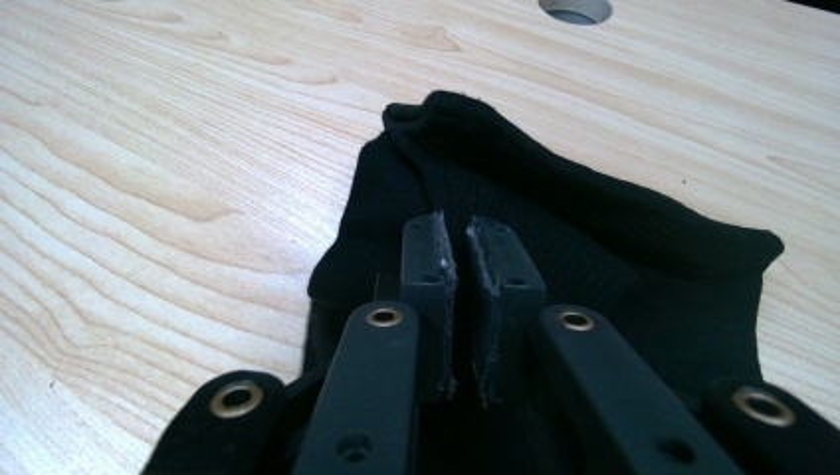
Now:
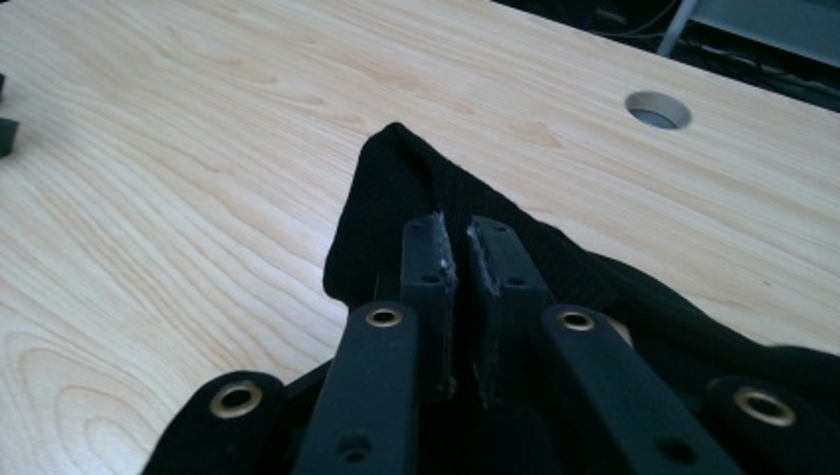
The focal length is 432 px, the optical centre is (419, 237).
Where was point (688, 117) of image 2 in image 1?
[609, 12]
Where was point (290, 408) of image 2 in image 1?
on the gripper
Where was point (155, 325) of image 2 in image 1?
out of view
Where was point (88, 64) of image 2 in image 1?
out of view
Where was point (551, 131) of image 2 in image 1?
[451, 35]
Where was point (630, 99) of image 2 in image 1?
[547, 1]
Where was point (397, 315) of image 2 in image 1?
on the gripper
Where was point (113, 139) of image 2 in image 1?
out of view
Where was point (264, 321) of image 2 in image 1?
[78, 272]
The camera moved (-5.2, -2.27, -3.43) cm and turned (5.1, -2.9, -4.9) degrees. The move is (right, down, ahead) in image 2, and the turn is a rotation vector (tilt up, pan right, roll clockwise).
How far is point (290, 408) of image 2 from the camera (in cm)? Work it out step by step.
In image 1: it moves with the camera, so can't triangulate
Depth: about 6.1 cm
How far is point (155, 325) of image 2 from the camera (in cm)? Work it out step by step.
In image 1: out of view, so can't triangulate
Depth: about 20.4 cm
